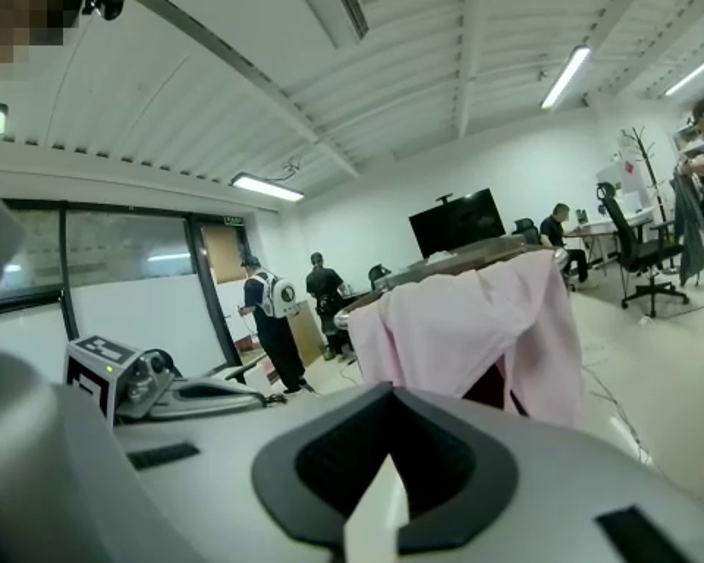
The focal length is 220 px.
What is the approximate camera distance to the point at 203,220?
295.6 cm

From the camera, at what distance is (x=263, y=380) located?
2.272 metres

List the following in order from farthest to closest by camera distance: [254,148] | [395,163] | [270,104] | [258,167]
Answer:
[395,163]
[258,167]
[254,148]
[270,104]

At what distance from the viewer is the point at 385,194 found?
340.1 centimetres

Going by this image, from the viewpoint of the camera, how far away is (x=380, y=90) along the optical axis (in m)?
1.873

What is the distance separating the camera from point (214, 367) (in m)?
2.670

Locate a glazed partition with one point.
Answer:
[116,289]

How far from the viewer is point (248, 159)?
2506mm

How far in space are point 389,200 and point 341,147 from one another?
1.113 meters

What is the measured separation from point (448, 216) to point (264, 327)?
2750mm

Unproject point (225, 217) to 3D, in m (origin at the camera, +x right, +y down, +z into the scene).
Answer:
(-2.030, -0.970, 3.288)

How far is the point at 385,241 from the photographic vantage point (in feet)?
11.534

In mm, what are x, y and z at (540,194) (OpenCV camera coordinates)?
(2853, -1341, 2490)

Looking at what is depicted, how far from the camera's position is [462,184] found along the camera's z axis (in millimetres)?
2938

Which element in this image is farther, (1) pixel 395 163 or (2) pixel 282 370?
(1) pixel 395 163

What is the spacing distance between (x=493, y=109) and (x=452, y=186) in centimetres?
139.4

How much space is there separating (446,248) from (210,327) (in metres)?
3.348

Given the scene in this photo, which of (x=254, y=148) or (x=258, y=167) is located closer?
(x=254, y=148)
